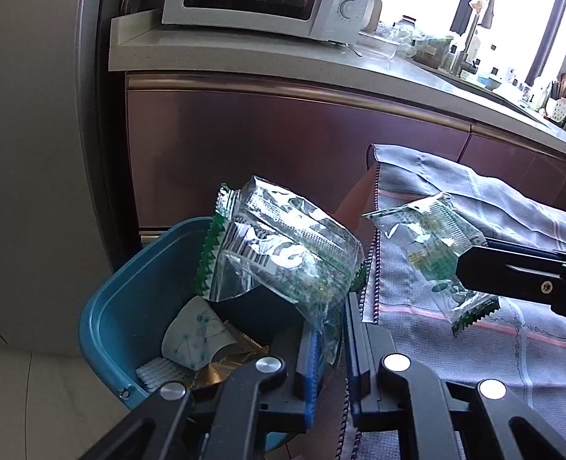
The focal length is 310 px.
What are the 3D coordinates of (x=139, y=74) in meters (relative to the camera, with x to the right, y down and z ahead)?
(-0.241, -0.244, 0.418)

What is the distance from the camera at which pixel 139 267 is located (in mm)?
271

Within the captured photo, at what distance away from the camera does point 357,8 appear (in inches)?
22.67

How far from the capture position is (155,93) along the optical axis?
0.445 m

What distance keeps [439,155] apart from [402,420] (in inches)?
27.67

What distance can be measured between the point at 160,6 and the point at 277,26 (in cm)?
28.9

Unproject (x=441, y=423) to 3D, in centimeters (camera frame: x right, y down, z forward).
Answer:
(3.4, 4.4, 5.3)

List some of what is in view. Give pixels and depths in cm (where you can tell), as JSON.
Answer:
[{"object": "gold wrapper", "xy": [225, 366]}, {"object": "teal bin", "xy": [124, 302], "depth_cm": 26.2}, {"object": "white patterned paper cup", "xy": [195, 338], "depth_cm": 34.0}, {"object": "grey-lilac cloth", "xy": [529, 353], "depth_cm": 17.8}]

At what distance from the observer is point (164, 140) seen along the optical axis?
50.6cm

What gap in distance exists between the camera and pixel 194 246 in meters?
0.331

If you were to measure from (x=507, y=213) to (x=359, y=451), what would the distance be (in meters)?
0.352

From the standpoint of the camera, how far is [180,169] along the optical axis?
551mm

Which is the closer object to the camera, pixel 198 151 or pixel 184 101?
pixel 184 101

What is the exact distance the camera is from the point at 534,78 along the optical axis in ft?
4.076

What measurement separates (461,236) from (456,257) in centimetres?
1.2

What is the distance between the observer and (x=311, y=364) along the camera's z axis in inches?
3.26

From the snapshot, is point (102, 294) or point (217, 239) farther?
point (102, 294)

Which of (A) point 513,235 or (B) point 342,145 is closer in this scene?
(A) point 513,235
